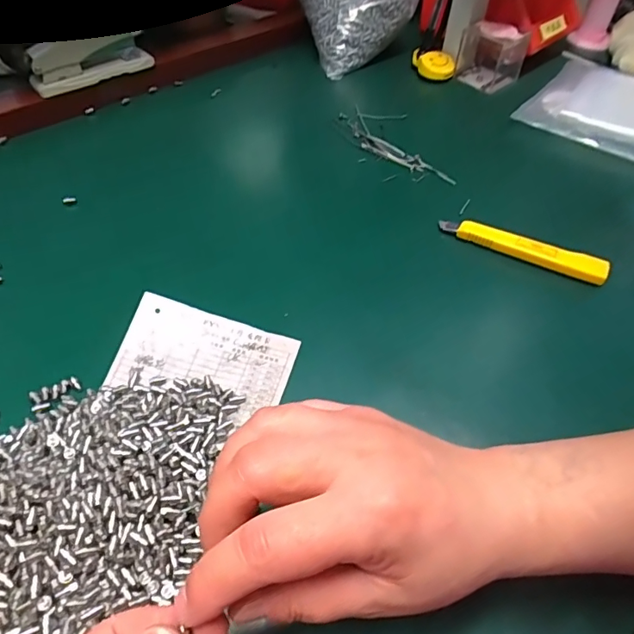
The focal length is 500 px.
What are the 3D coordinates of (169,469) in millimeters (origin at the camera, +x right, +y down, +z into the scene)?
(-79, 81, 264)

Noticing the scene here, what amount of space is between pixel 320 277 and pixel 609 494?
0.34 metres

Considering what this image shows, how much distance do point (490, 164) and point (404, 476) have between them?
499 millimetres

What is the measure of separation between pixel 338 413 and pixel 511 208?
0.47 m

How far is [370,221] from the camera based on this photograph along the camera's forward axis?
46.9 cm

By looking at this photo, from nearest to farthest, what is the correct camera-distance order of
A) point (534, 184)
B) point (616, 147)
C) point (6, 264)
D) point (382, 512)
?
point (382, 512), point (6, 264), point (616, 147), point (534, 184)

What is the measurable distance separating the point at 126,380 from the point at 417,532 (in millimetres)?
212

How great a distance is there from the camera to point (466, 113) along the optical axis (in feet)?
1.92

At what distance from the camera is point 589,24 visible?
0.68 meters

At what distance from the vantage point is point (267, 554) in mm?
155

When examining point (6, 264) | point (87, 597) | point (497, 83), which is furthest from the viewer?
point (497, 83)

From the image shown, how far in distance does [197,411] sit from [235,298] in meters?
0.22

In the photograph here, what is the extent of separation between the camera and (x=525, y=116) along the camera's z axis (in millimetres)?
532

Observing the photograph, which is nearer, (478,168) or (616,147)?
(616,147)

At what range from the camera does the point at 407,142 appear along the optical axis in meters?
0.68

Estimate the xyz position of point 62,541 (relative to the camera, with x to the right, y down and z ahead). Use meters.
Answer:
(-0.120, 0.106, 0.234)

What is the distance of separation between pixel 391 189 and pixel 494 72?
257 millimetres

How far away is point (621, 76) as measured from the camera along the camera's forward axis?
0.59 metres

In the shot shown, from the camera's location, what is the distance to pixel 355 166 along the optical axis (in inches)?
19.07

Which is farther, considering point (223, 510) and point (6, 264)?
point (6, 264)

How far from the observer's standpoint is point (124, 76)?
21.12 inches

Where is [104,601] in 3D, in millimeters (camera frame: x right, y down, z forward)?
(-96, 129, 225)

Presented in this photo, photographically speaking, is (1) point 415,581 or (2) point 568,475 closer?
(1) point 415,581
